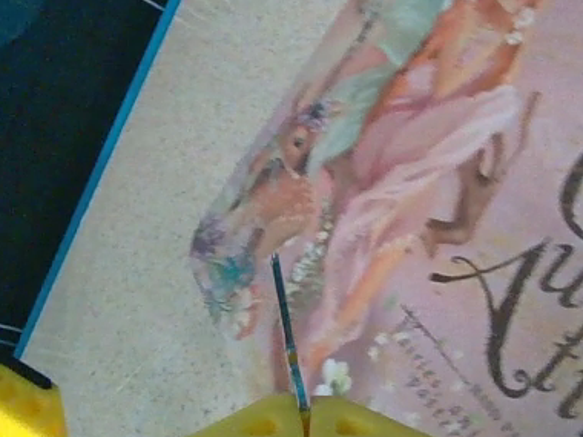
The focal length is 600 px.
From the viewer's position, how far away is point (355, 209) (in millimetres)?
174

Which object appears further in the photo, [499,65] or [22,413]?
[22,413]

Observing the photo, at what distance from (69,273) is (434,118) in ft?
1.820

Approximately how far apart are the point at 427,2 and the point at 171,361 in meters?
0.301

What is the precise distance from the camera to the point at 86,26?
2.305 feet

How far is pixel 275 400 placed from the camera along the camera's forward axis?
0.088m

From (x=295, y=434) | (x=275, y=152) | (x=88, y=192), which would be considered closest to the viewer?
(x=295, y=434)

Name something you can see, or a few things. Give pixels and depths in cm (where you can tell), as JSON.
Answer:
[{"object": "key", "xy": [289, 335]}, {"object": "pink tin", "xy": [543, 62], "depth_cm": 13.8}]

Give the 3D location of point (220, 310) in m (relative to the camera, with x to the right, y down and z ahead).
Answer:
(-0.025, 0.032, 0.210)

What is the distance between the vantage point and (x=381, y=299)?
155 mm

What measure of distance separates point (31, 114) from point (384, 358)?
0.652 meters

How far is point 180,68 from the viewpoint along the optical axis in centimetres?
59.4

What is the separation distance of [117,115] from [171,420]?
45.8cm

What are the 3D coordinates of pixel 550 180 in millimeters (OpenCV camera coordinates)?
(55, -8, 127)

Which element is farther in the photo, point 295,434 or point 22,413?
point 22,413

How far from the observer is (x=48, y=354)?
1.973ft

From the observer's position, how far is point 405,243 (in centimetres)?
15.4

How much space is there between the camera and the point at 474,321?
0.131 metres
